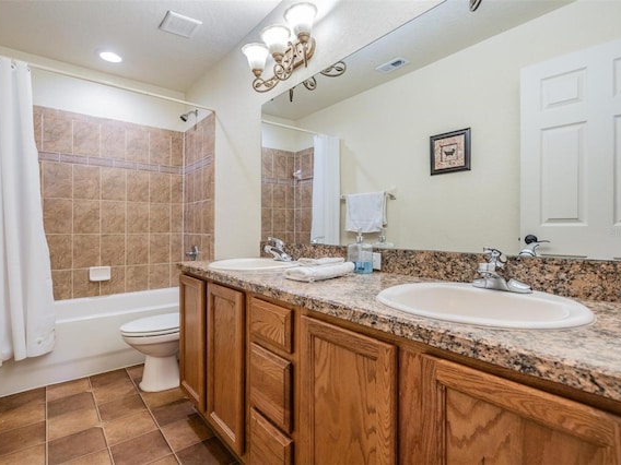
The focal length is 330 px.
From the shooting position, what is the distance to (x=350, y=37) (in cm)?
153

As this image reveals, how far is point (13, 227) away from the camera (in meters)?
1.86

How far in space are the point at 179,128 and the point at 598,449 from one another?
3.39 meters

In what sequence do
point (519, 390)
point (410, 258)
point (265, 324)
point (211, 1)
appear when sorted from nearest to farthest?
point (519, 390), point (265, 324), point (410, 258), point (211, 1)

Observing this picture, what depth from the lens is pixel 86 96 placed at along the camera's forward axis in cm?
262

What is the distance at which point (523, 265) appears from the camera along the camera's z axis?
1041 mm

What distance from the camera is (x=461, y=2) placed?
118 centimetres

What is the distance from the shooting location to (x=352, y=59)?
1520 millimetres

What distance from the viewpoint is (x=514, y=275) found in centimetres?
105

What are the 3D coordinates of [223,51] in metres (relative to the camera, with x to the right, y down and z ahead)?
(-0.64, -1.33, 2.40)

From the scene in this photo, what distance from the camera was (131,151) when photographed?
9.32ft

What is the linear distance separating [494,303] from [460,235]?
0.31 metres

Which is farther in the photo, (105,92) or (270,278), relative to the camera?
(105,92)

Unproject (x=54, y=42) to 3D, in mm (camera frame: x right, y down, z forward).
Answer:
(-1786, -1328, 2230)

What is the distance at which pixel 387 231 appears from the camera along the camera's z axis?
1.43m

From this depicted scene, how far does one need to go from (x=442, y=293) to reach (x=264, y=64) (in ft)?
5.19

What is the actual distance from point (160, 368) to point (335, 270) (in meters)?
1.55

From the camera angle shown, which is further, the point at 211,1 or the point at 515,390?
the point at 211,1

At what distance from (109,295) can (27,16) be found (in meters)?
1.99

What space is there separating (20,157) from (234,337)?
183cm

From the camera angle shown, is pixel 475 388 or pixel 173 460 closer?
pixel 475 388

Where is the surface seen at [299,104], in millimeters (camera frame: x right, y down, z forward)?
(-67, -720, 1842)

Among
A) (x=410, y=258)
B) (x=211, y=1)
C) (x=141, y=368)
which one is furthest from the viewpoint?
(x=141, y=368)
